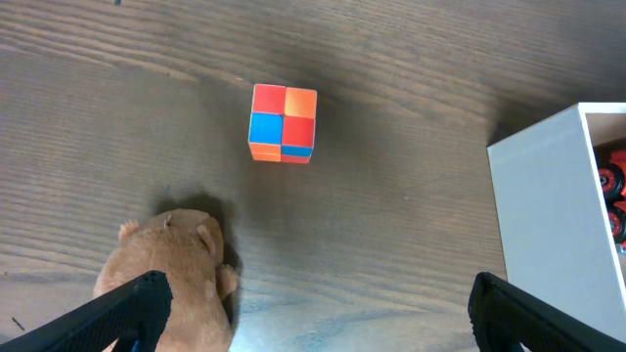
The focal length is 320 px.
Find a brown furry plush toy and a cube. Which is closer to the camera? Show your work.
Brown furry plush toy: pixel (172, 244), depth ≈ 19.5 cm
Cube: pixel (281, 133), depth ≈ 24.2 cm
Comparison: 19.5 < 24.2
Closer to the camera: brown furry plush toy
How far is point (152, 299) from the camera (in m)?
0.09
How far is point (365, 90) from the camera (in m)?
0.32
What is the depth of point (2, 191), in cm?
25.7
